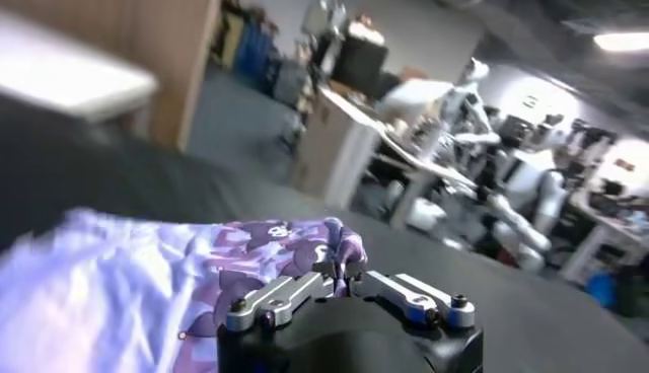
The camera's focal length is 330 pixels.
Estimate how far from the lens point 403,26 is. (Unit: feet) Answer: 20.7 ft
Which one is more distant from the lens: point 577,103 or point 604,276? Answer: point 577,103
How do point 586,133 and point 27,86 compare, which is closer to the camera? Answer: point 27,86
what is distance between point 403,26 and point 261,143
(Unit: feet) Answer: 14.3 ft
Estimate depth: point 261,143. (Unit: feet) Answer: 11.5 ft
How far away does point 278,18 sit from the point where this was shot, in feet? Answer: 20.2 ft
